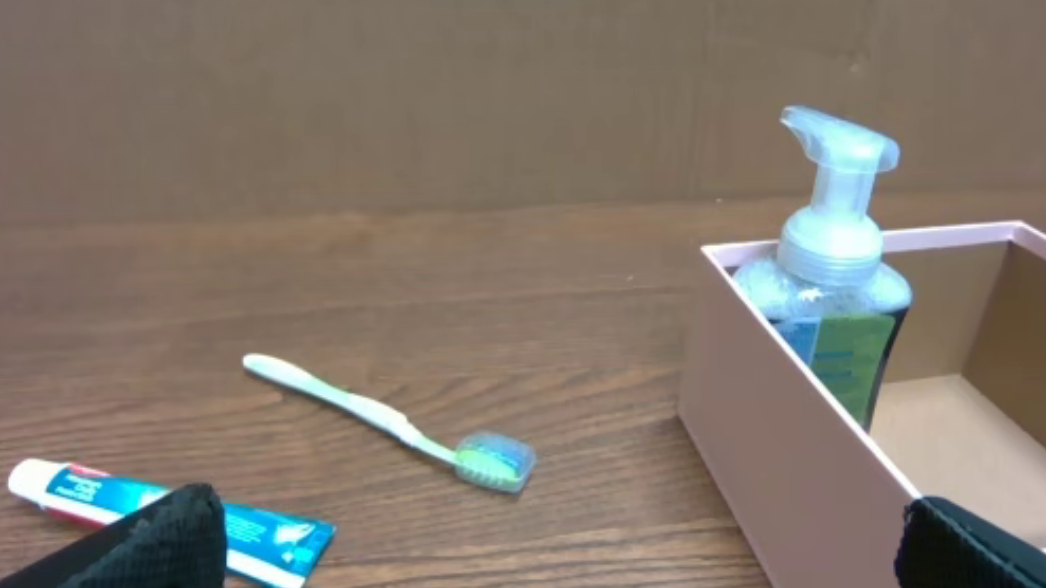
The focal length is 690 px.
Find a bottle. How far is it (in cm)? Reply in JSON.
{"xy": [822, 286], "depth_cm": 29.5}
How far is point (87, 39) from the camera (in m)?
0.500
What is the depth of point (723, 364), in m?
0.317
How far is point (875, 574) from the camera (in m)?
0.217
